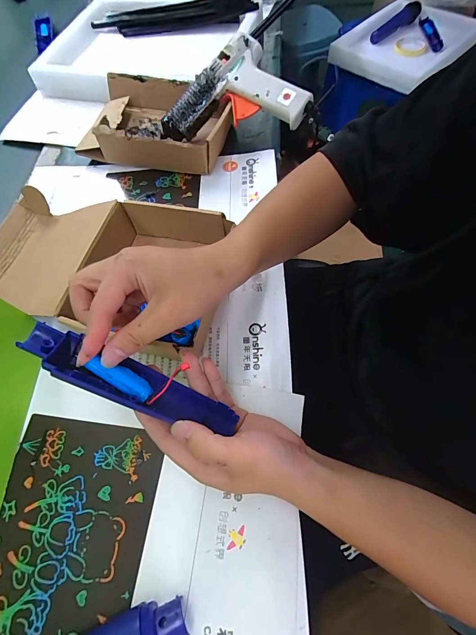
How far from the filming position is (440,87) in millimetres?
264

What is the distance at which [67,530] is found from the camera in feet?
0.933

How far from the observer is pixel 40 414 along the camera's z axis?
1.100ft

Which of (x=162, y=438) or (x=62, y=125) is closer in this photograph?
(x=162, y=438)

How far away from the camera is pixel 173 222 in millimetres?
395

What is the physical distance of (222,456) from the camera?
22.7 centimetres

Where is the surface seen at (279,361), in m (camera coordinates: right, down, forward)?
(0.043, 0.046, 0.340)

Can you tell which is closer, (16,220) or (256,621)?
(256,621)

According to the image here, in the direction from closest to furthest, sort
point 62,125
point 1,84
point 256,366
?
point 256,366, point 62,125, point 1,84

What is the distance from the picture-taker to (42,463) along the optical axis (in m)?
0.312

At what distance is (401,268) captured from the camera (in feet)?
1.564

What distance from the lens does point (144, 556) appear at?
273mm

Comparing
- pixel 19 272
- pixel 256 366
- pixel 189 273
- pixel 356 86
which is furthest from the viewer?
pixel 356 86

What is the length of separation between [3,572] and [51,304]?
234 millimetres

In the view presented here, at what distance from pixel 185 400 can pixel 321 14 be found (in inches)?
56.54

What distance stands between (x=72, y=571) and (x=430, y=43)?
49.75 inches

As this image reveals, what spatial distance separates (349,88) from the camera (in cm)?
89.9

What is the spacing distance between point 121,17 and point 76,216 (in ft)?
1.584

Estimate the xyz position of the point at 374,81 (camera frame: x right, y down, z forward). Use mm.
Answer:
(361, -623, 867)

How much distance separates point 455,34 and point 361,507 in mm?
1132

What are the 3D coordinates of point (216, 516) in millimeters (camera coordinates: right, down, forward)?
(-18, 169, 279)

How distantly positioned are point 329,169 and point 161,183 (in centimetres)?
25.9

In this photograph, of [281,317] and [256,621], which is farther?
[281,317]
